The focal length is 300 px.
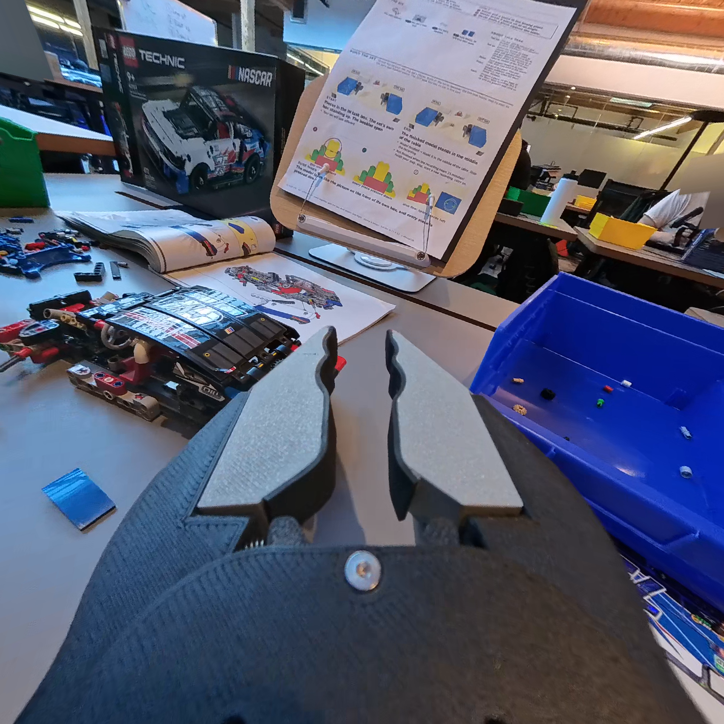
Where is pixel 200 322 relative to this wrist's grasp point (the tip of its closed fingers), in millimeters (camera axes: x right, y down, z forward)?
(-106, -12, 47)

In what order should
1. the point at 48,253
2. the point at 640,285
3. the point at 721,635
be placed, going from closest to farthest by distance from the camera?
the point at 721,635, the point at 48,253, the point at 640,285

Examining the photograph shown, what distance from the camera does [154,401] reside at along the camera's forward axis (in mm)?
207

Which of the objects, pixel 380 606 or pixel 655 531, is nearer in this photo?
pixel 380 606

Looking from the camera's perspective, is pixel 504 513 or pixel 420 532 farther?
pixel 420 532

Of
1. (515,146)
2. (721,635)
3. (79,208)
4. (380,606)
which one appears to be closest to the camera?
(380,606)

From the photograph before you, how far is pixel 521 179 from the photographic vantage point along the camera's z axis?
1.71 m

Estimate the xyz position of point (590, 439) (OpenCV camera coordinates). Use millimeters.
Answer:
(218, 74, 289)

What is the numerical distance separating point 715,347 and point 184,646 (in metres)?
0.51

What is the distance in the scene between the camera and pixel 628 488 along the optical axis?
18.1 cm

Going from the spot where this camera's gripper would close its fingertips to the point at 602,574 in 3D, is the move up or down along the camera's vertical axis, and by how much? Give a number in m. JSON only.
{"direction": "down", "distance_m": 0.051}

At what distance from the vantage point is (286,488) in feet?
0.22

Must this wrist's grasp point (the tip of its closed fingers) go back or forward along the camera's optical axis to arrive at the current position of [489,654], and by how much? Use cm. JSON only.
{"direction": "back", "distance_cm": 11.1}

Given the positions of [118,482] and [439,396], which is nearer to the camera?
[439,396]

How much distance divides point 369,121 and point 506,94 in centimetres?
19.5

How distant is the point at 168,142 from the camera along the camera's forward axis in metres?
0.61

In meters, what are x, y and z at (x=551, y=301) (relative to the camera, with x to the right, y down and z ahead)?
(0.256, -0.081, 0.411)

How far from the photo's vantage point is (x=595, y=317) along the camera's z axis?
39.0 cm

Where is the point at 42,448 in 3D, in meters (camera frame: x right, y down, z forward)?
(-0.192, 0.052, 0.183)

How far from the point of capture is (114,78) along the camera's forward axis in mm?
604

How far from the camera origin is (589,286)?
15.23 inches

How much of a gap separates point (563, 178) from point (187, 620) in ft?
5.75

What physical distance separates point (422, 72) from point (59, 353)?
1.874 ft

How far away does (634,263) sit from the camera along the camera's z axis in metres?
1.28

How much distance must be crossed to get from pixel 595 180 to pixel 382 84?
501.2cm

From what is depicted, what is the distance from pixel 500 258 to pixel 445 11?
190.9cm

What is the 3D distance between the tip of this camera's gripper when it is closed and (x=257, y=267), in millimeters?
359
